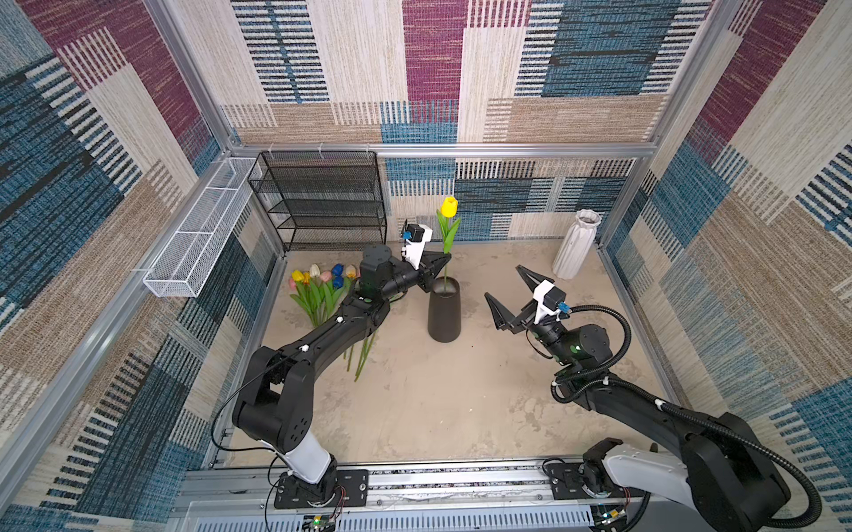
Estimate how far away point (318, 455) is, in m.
0.62
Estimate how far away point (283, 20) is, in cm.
73.5
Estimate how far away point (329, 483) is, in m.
0.66
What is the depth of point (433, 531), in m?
0.70
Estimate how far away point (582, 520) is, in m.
0.71
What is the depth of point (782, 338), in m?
0.64
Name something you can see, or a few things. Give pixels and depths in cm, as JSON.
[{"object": "black tapered vase", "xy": [444, 313], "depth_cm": 94.2}, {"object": "white ribbed vase", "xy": [571, 255], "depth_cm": 104.6}, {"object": "aluminium front rail", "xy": [400, 487], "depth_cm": 75.7}, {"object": "black wire shelf rack", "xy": [314, 201], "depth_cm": 112.2}]
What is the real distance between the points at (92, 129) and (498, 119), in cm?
86.3
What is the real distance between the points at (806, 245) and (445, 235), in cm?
65.1
